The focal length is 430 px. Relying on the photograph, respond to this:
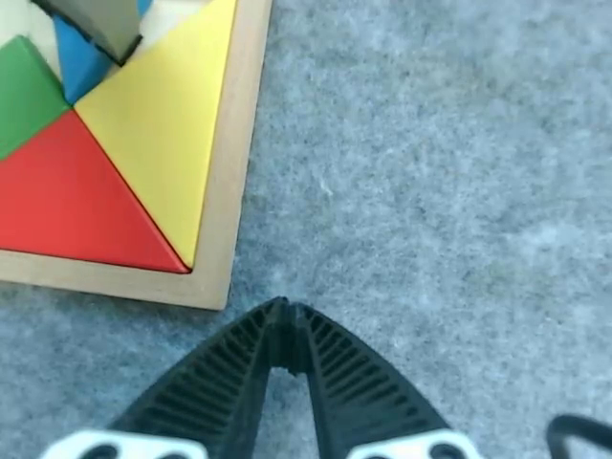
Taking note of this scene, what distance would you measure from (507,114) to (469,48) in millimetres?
26

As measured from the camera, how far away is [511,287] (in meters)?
0.132

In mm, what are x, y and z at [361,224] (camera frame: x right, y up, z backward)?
(14, 2, -138)

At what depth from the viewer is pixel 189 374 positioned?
0.091 meters

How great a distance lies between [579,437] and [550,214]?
0.065 metres

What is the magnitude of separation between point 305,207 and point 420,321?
0.051 meters

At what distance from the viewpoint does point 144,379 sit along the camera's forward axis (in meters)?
0.137

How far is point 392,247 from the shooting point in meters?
0.137

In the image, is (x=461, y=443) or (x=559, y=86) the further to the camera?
(x=559, y=86)

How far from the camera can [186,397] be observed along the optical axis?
0.281 feet

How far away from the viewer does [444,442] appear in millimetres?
75

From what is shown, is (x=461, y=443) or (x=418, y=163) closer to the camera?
(x=461, y=443)

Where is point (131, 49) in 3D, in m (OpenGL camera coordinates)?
(-0.061, 0.059, -0.142)

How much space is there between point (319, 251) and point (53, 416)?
3.94 inches

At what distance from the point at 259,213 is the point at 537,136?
92mm

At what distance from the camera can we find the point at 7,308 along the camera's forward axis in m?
0.144

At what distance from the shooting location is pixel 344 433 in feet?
0.254

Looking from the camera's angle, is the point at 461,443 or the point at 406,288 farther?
the point at 406,288

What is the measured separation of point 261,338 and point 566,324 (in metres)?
0.091

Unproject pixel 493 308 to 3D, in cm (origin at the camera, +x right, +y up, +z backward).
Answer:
(5.4, -2.4, -13.1)

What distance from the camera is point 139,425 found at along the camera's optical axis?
0.253 ft
